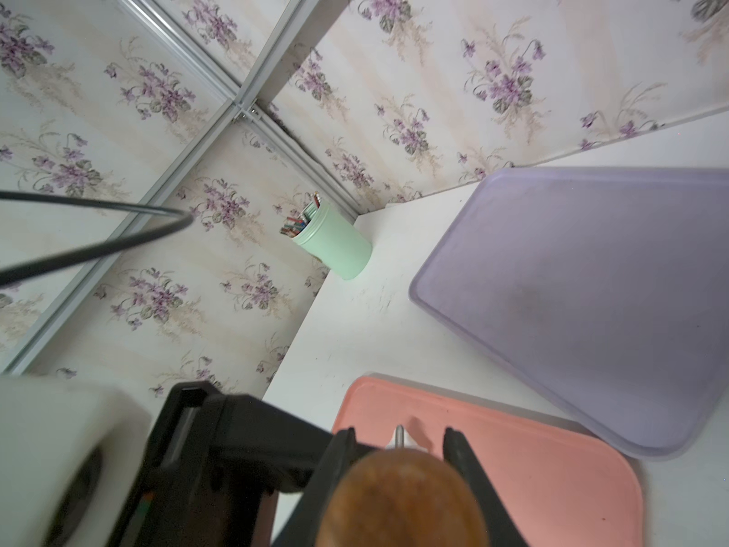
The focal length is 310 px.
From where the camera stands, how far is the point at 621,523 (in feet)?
0.69

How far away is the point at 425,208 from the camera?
0.65 metres

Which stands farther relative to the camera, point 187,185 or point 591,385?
point 187,185

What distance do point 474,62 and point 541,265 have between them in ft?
1.00

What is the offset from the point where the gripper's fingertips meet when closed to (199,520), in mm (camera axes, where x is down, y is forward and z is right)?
(19, 3, -59)

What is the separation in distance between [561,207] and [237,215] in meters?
0.68

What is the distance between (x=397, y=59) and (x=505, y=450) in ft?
1.80

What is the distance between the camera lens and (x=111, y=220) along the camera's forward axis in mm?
640

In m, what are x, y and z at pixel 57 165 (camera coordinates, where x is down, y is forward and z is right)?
(-0.180, 0.603, -0.542)

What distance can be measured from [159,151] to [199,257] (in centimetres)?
21.6

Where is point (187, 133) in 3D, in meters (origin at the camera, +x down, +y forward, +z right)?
(-0.284, 0.708, -0.381)

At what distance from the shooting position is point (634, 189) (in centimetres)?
33.2

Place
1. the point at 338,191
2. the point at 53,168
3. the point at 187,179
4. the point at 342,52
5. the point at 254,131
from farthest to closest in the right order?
the point at 338,191 > the point at 254,131 > the point at 187,179 > the point at 53,168 > the point at 342,52

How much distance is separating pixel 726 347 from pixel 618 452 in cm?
11.4

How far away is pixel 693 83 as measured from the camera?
1.070 feet

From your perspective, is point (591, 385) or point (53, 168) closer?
point (591, 385)

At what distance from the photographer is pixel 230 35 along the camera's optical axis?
643 mm

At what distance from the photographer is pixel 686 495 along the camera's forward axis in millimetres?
194

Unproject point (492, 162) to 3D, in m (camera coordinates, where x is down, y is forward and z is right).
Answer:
(-0.196, 0.558, 0.245)

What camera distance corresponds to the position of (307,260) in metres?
0.86

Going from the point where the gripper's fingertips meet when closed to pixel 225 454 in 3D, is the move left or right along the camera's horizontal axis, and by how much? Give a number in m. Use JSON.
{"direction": "left", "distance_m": 0.056}

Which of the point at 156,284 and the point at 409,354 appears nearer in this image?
the point at 409,354

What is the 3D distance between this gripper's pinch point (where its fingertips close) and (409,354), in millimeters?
377

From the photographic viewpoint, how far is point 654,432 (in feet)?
0.72

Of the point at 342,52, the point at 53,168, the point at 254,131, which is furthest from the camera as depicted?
the point at 254,131

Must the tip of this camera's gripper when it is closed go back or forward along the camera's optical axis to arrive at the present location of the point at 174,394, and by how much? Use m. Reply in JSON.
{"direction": "forward", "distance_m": 0.039}

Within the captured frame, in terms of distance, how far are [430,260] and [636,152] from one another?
1.023ft
